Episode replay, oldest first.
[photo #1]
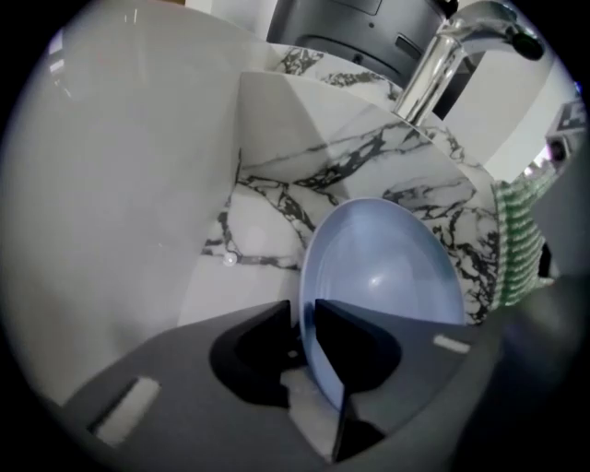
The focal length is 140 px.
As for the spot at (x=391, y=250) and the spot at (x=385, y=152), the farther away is the spot at (x=391, y=250).
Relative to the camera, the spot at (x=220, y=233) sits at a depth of 0.13 m.
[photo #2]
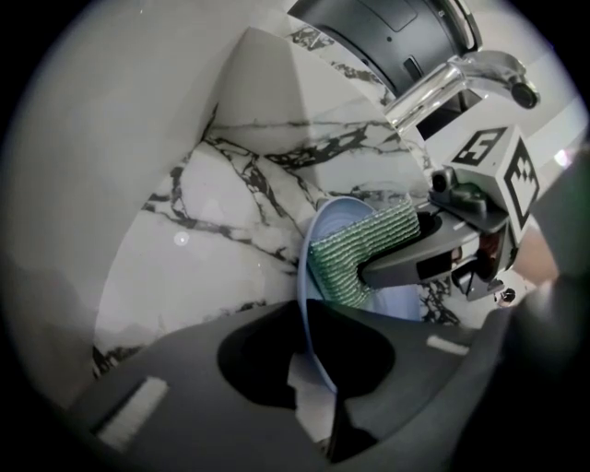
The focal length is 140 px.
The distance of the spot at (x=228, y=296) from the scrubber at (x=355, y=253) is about 0.11 m.
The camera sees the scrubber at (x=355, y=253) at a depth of 0.12 m.
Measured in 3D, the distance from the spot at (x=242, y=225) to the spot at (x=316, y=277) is 0.08 m.
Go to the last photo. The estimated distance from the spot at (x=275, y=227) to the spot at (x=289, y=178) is 0.08 m.
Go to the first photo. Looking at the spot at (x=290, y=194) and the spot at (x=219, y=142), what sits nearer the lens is the spot at (x=219, y=142).
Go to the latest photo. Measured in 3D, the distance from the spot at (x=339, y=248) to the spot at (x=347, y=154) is 0.12 m.
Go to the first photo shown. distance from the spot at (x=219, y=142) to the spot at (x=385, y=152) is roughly 0.18 m
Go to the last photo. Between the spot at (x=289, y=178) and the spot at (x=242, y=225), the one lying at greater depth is the spot at (x=289, y=178).
